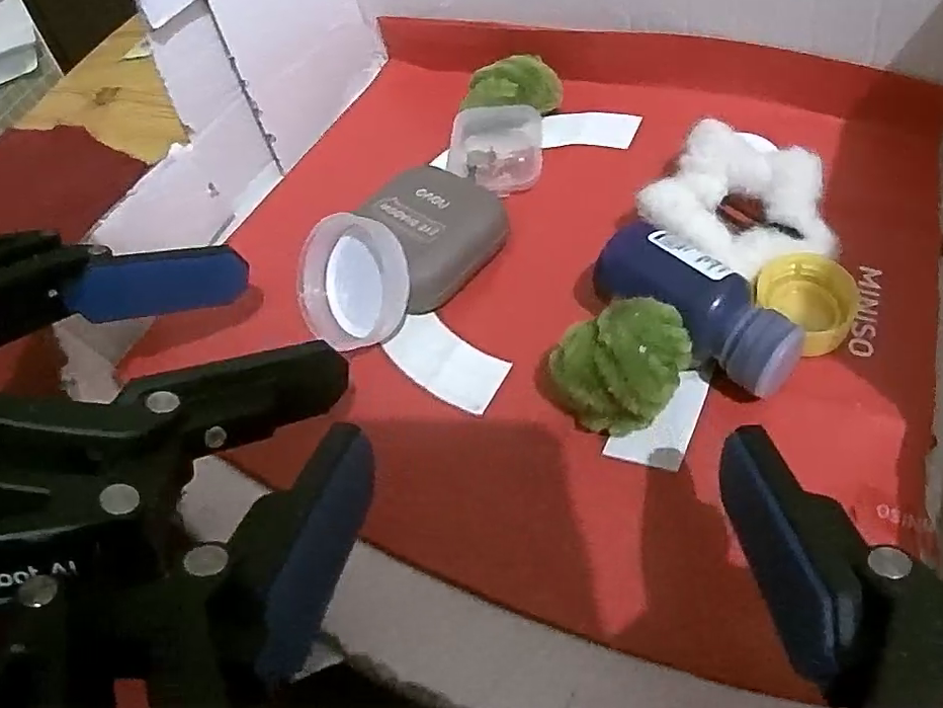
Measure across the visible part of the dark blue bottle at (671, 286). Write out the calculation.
Physical span ≈ 6.0 cm
Opposite edges: (609, 238), (786, 377)
Span in pixels = √((786 − 609)² + (377 − 238)²) = 225 px
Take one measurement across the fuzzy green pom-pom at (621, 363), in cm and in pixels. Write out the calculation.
Physical span ≈ 2.8 cm
Opposite edges: (593, 316), (655, 418)
Span in pixels = √((655 − 593)² + (418 − 316)²) = 119 px
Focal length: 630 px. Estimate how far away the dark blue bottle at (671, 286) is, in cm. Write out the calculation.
Distance from the camera = focal length × physical span ÷ span in pixels = 630 × 6.0 ÷ 225 = 16.8 cm
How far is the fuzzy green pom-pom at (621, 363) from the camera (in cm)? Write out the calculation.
Distance from the camera = focal length × physical span ÷ span in pixels = 630 × 2.8 ÷ 119 = 14.8 cm
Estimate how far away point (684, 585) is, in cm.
12.7
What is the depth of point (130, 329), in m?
0.195
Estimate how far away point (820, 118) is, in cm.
22.2
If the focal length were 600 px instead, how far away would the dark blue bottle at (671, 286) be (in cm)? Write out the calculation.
Distance from the camera = focal length × physical span ÷ span in pixels = 600 × 6.0 ÷ 225 = 16.0 cm
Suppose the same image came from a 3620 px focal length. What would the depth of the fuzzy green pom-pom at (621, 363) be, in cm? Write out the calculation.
Distance from the camera = focal length × physical span ÷ span in pixels = 3620 × 2.8 ÷ 119 = 85.2 cm
